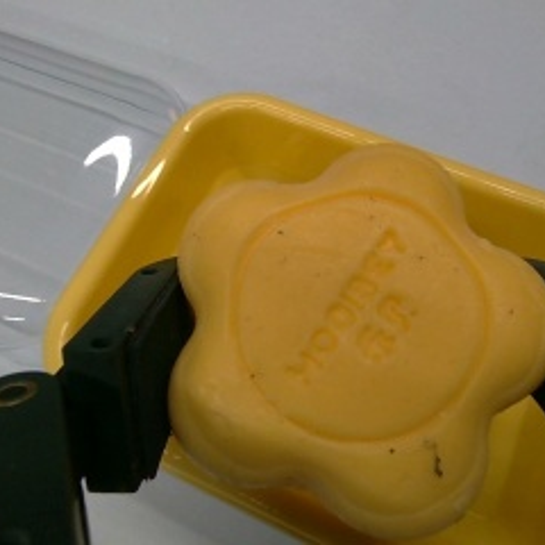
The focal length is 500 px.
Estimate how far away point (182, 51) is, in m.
0.187
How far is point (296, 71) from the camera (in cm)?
18.3
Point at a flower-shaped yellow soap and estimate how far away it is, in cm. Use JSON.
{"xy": [375, 332], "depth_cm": 6.7}
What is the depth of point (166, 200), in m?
0.128
